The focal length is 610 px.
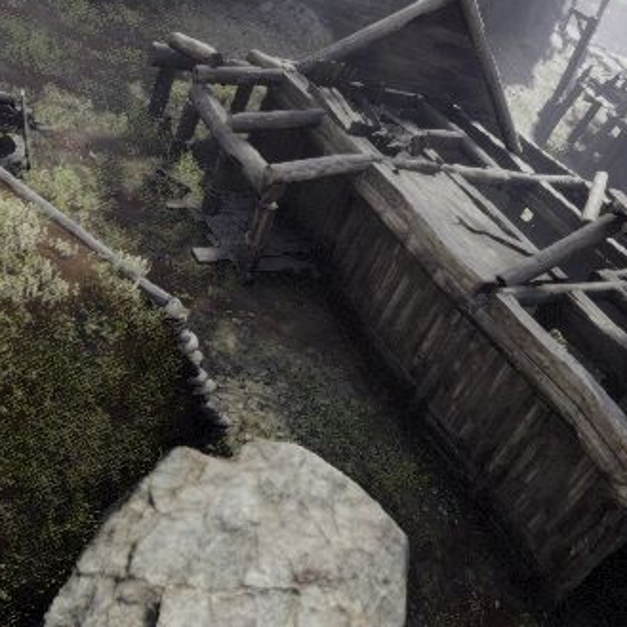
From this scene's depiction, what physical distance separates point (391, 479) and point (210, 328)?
16.9ft

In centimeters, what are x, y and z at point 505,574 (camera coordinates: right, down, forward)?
(381, 517, 1103)

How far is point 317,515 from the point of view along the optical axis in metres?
9.41

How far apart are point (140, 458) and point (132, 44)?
16290 millimetres

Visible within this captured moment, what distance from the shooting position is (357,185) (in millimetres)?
14890

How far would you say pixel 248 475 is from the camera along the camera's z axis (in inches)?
402

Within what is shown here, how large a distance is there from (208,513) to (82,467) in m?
1.90

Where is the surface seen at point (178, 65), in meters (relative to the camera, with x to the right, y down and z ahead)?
(-3.48, -6.53, 18.76)

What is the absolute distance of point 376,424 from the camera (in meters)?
13.1

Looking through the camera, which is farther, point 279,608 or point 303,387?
point 303,387

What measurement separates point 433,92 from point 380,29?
3162 millimetres

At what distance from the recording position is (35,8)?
21.2 meters

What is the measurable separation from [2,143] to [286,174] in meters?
6.69

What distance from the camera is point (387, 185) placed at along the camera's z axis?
561 inches

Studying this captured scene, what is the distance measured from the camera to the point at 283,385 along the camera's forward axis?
1312 cm

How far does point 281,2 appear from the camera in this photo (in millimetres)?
26870

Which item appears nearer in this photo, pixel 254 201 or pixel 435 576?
pixel 435 576

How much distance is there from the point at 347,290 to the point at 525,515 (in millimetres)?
7092

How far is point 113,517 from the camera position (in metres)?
9.36

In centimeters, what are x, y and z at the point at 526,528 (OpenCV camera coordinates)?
(417, 420, 1094)

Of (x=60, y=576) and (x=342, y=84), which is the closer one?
(x=60, y=576)

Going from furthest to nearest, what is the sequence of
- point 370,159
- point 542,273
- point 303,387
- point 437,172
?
1. point 437,172
2. point 370,159
3. point 303,387
4. point 542,273

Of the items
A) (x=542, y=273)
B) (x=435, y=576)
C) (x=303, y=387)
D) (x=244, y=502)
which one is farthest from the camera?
(x=303, y=387)
